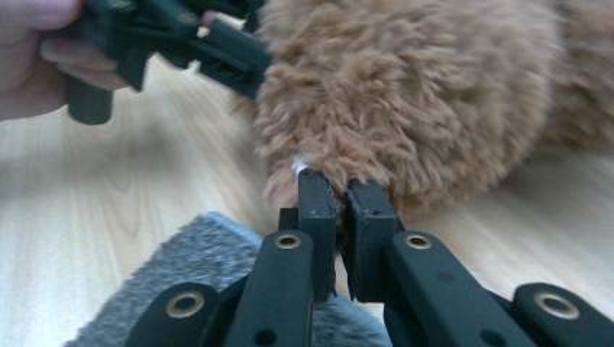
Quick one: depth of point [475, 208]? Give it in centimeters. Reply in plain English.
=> Seen from the camera, point [475, 208] lies at a depth of 15.7 centimeters.
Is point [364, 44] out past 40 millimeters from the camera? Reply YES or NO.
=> YES
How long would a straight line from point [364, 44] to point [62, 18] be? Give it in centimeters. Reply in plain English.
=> From point [364, 44] to point [62, 18] it is 13.4 centimeters.
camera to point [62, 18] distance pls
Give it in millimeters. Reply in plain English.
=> The distance between the lens and point [62, 18] is 137 millimeters.
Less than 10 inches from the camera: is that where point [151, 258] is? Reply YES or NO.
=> YES
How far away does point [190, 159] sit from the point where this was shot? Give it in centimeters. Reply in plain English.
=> From the lens, point [190, 159] is about 21.2 centimeters away.
